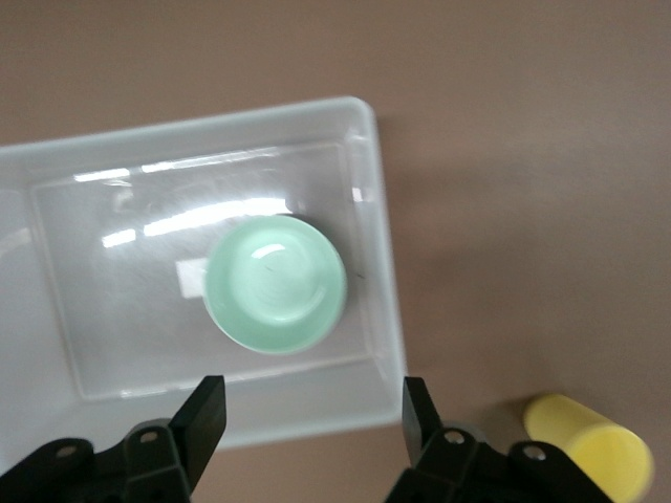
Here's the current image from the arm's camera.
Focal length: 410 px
Operator: how far ahead of the gripper tips is the small white label along its axis
Tell me briefly.
Robot: Approximately 0.223 m.
Operator: Move the end effector until it points at the small white label — how far in each direction, sideways and vertical? Tell me briefly.
Robot: Shift 0.131 m left and 0.030 m up.
Operator: How long is a straight line from the fingertips to the yellow cup? Tell me briefly.
Robot: The yellow cup is 0.353 m away.
Operator: pointing line of jaws within 0.02 m of the mint-green bowl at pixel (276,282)
(yes/no)
Robot: No.
Operator: Is the mint-green bowl still farther away than 0.4 m along the line the tool tip is pointing? (yes/no)
Robot: No.
